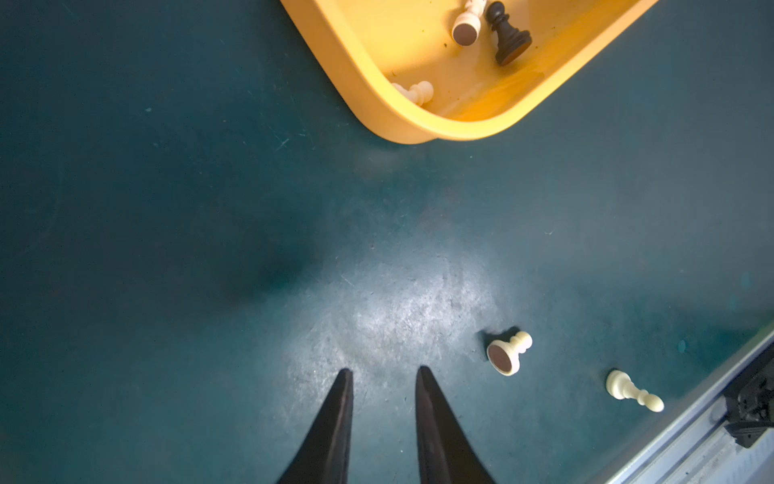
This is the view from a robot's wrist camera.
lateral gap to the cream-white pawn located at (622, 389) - right: 0.193 m
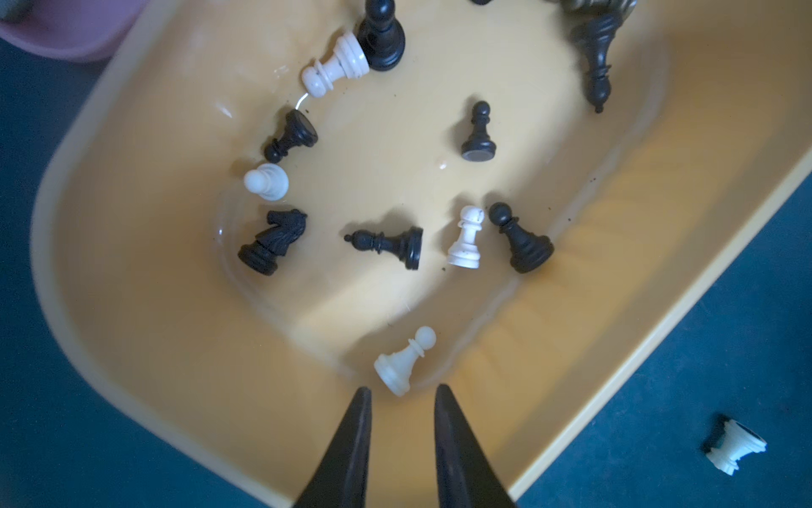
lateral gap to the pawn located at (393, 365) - left: 0.004 m
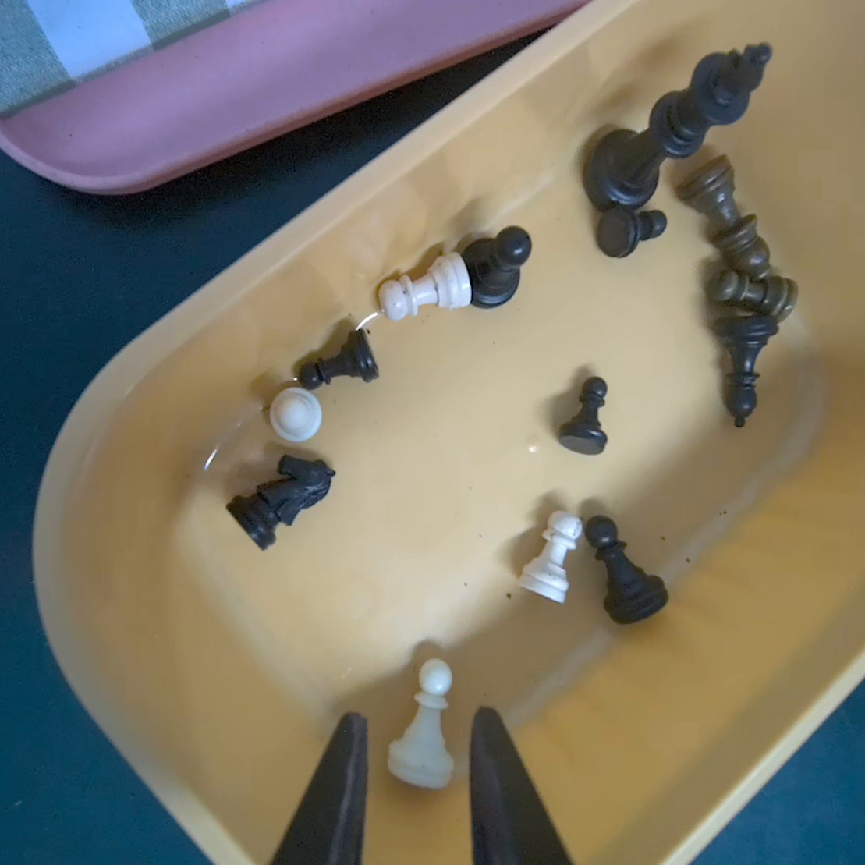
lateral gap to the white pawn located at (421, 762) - right: 0.001 m
